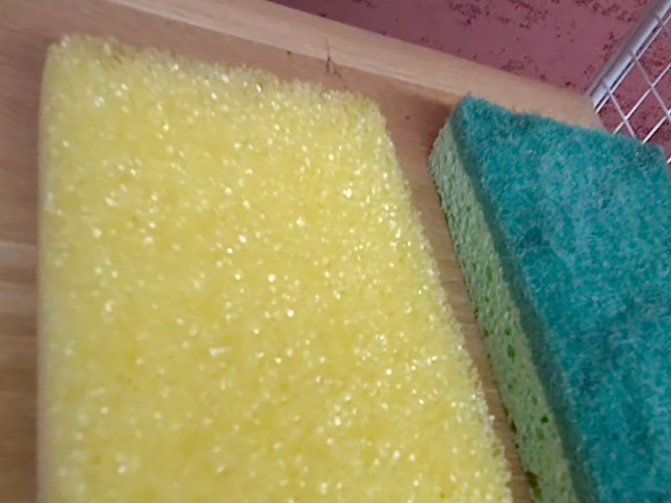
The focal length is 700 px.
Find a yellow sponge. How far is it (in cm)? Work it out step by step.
Location: (259, 398)
Endpoints: (37, 417), (490, 413)
Size in pixels = √((490 − 37)² + (417 − 413)²) = 453 px
Actual size ≈ 7.7 cm
Depth = focal length × actual size / size in pixels = 700 × 7.7 / 453 = 11.9 cm
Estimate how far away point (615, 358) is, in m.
0.145
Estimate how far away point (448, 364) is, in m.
0.136
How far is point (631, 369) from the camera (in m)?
0.145
